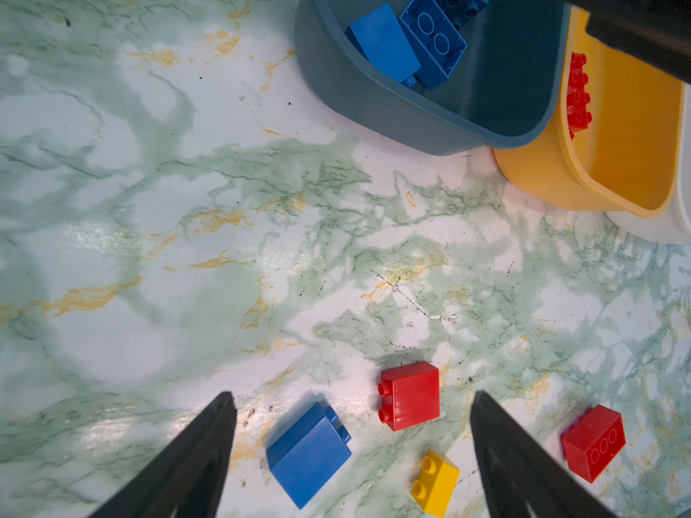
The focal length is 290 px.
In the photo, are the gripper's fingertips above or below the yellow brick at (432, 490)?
above
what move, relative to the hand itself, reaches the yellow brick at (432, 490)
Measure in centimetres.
right: 5.8cm; down: 14.7cm; forward: 4.5cm
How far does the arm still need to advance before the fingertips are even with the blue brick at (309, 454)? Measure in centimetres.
3.6cm
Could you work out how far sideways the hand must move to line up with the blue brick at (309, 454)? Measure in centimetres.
left: 2.3cm
